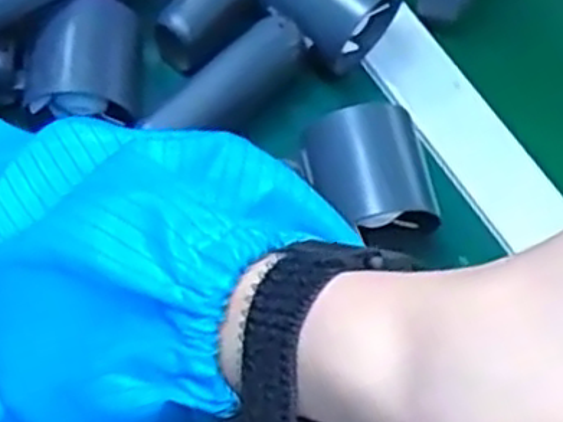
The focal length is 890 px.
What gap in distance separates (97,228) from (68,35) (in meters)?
0.190

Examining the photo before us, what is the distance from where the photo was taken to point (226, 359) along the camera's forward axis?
225 millimetres

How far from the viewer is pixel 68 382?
0.820 ft

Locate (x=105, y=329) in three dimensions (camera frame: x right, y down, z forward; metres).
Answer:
(-0.047, 0.032, 0.237)

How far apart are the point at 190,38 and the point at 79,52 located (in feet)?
0.176

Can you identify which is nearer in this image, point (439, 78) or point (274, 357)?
point (274, 357)

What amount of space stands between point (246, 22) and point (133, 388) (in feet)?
0.780

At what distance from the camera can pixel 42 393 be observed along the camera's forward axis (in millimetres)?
258

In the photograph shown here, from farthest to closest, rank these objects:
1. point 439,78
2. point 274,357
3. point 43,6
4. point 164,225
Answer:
point 439,78
point 43,6
point 164,225
point 274,357

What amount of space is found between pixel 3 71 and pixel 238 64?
0.109 m

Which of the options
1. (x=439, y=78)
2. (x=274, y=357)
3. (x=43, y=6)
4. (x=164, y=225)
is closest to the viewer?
(x=274, y=357)

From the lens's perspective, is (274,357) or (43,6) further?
(43,6)

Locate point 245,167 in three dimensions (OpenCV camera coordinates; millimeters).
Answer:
(-11, -13, 278)

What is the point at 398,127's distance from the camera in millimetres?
404

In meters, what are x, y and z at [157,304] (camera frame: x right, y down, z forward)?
(-0.032, 0.024, 0.229)

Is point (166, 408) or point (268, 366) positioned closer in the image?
point (268, 366)

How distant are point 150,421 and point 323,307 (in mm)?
70

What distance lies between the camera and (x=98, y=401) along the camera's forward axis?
0.241m

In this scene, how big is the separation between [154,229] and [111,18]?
0.691 ft

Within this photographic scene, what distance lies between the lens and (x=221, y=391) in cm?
23.0

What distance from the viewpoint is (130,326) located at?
9.18 inches

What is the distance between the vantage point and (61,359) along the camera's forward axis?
0.819ft

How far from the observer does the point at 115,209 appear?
0.771 ft
